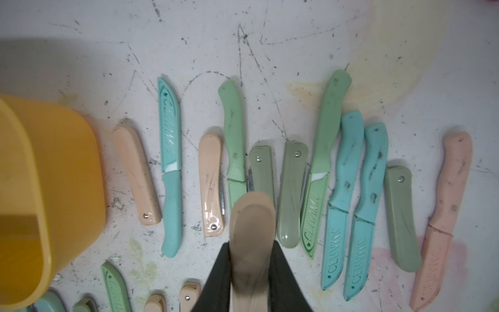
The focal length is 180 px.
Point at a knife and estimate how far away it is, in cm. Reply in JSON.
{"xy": [376, 135], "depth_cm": 15.4}
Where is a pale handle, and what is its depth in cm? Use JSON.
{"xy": [125, 138], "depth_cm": 16.9}
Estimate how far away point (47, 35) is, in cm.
17.2
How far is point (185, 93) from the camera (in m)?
0.17
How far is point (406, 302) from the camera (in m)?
0.18
